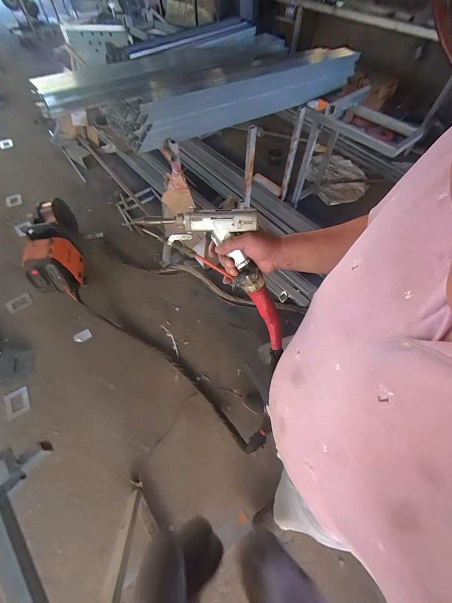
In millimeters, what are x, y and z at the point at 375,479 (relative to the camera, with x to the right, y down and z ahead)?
(121, 143, 202)

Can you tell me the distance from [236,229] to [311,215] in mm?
1813

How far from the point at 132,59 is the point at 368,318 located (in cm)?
238.1

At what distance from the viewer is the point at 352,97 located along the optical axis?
1.546 meters

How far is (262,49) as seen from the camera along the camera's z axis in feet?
5.932

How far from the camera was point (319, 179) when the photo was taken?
84.52 inches

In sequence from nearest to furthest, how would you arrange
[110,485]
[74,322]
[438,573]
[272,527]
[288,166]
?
1. [438,573]
2. [272,527]
3. [110,485]
4. [74,322]
5. [288,166]

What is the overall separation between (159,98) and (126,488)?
179.3 centimetres

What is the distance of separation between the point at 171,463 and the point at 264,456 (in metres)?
0.452

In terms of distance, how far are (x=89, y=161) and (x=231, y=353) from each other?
2.249 metres

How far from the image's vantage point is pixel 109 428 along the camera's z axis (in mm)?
1293

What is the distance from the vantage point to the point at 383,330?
230mm

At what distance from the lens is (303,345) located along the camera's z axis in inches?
14.26

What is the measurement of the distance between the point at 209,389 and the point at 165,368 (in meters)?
0.281

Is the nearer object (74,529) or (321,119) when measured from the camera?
(74,529)

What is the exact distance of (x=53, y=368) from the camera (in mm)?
1387

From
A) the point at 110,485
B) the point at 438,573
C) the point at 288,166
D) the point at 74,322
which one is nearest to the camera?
the point at 438,573

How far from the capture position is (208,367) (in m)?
1.466

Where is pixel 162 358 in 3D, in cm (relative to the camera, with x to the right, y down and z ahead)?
(-37.2, 33.2, 146.5)

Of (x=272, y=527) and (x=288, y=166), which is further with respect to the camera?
(x=288, y=166)

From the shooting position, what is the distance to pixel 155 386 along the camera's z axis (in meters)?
1.415

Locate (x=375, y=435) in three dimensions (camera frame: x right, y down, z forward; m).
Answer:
(0.126, 0.113, 0.212)
